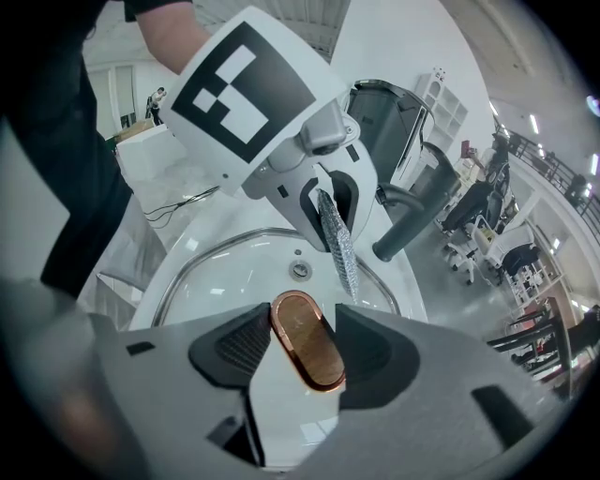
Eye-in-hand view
### What's the camera-distance offset of the cloth at (x=340, y=246) beyond the spot at pixel (x=289, y=327)? [meters]
0.038

### Which has the larger distance to the camera, the drain at (x=300, y=272) or the spot at pixel (x=289, y=335)?
drain at (x=300, y=272)

### How much more depth does the spot at pixel (x=241, y=235) have than the spot at pixel (x=229, y=112)? [meters]
0.138

### Is the spot at pixel (x=238, y=122) at a shallower depth than the spot at pixel (x=427, y=303)? Answer yes or no.
Yes

### Distance from the drain at (x=300, y=272) to the cloth at (x=340, y=246)? [meters]
0.093

